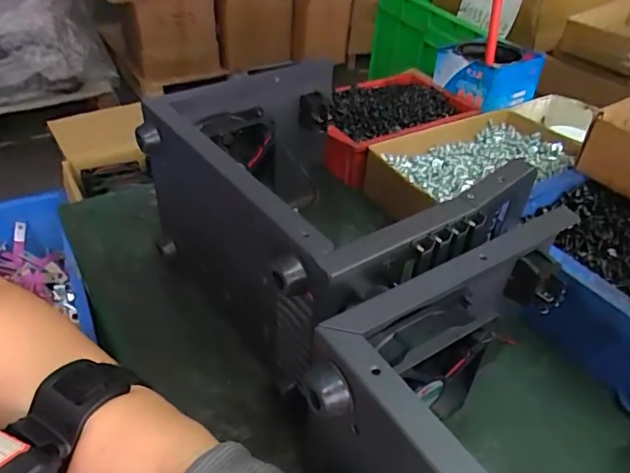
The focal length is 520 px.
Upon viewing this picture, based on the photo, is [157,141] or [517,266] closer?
[517,266]

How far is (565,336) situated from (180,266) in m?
0.317

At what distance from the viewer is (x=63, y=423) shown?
0.823 feet

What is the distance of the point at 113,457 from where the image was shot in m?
0.235

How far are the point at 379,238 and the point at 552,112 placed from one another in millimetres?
545

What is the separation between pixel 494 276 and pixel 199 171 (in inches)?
7.78

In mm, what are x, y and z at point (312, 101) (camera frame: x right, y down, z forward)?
(-4, -121, 476)

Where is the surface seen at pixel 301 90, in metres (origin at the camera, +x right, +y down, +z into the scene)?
(-0.013, -0.132, 0.477)

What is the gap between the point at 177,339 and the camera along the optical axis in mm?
409

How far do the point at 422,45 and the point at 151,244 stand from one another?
84.5 cm

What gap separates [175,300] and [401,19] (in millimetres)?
922

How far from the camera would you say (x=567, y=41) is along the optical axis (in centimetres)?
77.3

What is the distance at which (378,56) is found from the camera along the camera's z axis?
4.192 feet

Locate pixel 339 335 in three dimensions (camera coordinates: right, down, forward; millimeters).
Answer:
(10, 43, 219)

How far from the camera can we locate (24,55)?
2.201m

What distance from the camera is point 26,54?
220.1 cm

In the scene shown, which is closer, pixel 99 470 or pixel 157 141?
pixel 99 470

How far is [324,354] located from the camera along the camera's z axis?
0.713 feet

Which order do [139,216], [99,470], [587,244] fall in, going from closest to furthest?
[99,470], [587,244], [139,216]

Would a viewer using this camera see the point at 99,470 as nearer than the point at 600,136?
Yes

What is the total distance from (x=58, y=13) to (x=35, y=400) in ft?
8.135

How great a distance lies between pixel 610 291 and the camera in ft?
1.162

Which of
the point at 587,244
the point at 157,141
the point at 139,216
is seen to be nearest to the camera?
the point at 157,141
